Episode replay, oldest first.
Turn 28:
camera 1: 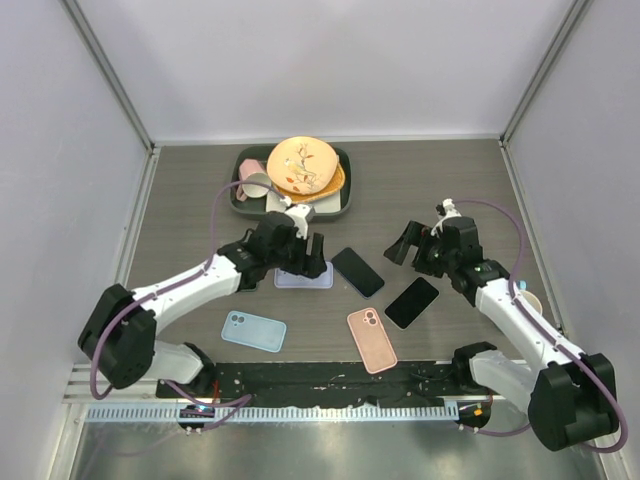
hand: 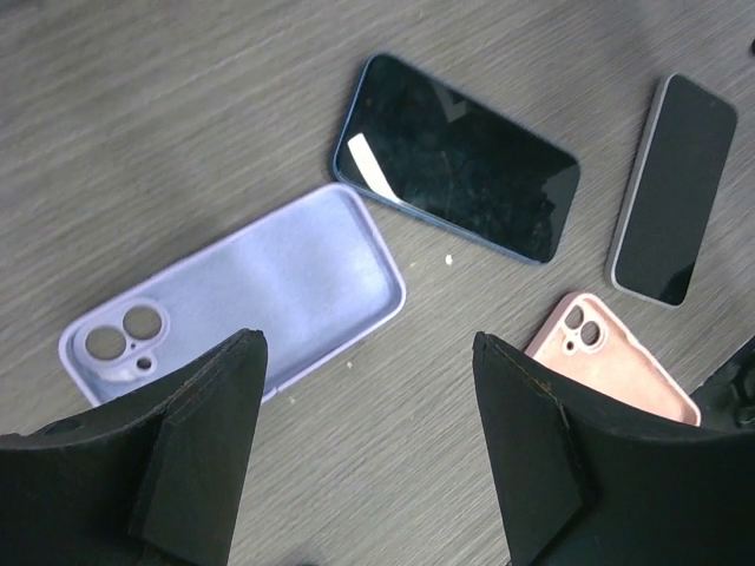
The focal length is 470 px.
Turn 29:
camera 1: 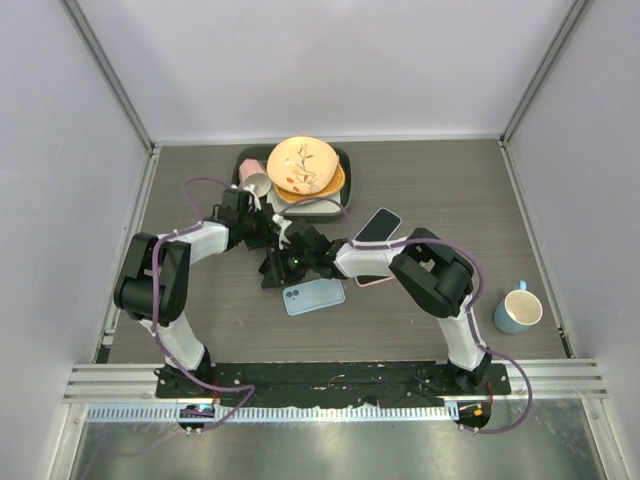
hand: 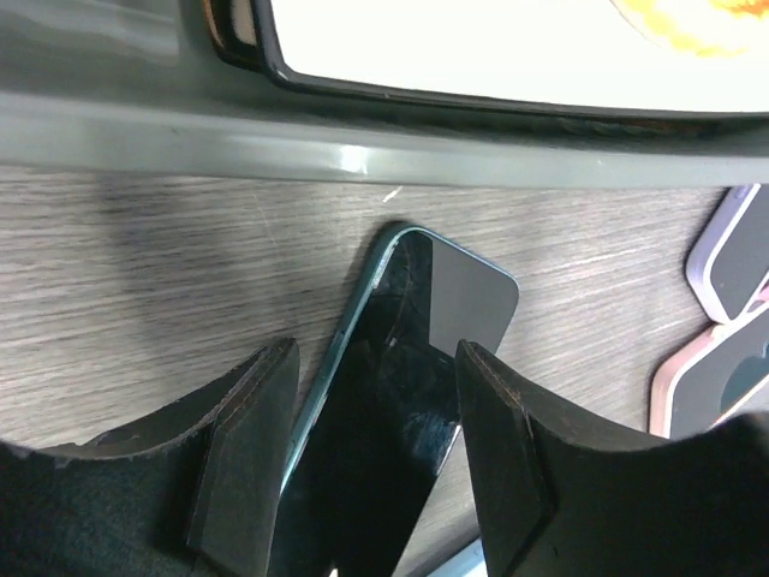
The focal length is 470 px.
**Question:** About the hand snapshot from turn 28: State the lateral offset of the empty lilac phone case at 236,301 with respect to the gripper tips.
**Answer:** 2.5 inches to the left

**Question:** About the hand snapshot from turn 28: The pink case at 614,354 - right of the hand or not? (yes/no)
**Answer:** Yes

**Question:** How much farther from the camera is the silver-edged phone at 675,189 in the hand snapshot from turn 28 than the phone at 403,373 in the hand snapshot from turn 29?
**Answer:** 5.2 inches

